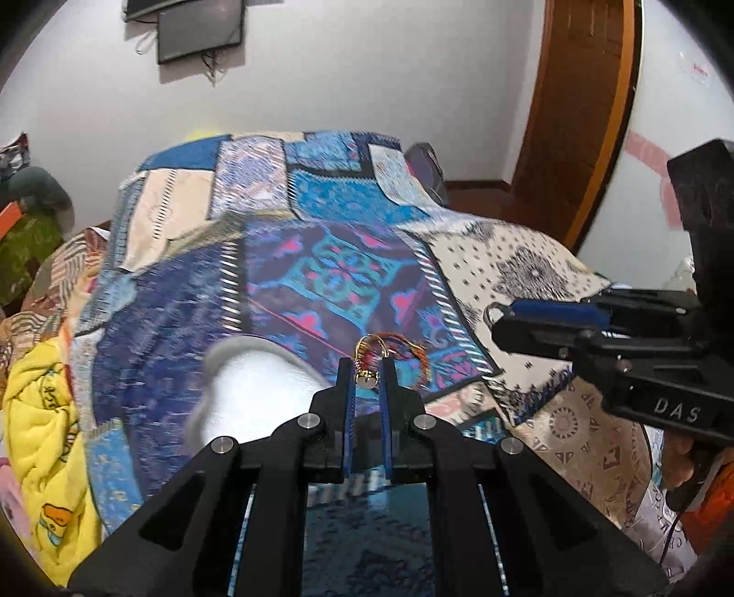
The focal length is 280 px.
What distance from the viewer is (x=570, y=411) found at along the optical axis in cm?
18.2

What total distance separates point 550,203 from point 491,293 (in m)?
1.841

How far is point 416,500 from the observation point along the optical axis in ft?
0.460

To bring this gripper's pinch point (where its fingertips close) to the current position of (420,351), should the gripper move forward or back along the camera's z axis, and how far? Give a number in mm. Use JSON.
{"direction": "forward", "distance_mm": 105}

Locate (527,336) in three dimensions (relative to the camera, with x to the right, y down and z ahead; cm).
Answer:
(7.4, 1.9, 11.6)

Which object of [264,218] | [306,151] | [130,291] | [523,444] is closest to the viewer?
[523,444]

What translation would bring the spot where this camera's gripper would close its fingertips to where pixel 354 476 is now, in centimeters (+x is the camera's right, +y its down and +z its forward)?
(-0.8, 7.8, 2.0)

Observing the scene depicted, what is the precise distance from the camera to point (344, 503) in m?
0.134

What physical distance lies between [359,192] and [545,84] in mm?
1885

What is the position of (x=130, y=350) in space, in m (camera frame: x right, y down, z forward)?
(-0.211, 0.048, 0.180)

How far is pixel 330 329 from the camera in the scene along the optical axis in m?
0.240

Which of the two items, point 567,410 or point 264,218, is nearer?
point 567,410

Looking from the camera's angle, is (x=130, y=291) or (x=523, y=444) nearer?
(x=523, y=444)

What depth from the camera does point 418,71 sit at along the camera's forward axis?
1189 mm

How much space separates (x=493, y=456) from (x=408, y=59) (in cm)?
169.9

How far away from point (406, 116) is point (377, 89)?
25.4cm

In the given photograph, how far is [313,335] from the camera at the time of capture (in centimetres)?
23.3

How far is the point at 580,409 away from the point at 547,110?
2.103 metres

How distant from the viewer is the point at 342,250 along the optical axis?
0.293 m

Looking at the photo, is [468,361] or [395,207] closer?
[468,361]

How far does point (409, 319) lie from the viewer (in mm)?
259

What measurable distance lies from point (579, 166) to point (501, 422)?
1883 mm

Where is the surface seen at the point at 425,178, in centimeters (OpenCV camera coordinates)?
(31.5, -64.2, 142.6)

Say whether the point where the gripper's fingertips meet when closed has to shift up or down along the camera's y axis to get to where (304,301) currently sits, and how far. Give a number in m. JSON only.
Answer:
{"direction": "up", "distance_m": 0.030}

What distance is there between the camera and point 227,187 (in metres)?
0.524

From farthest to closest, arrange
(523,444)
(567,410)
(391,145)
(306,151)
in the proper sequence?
1. (391,145)
2. (306,151)
3. (567,410)
4. (523,444)

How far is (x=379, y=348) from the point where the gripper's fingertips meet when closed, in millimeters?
105
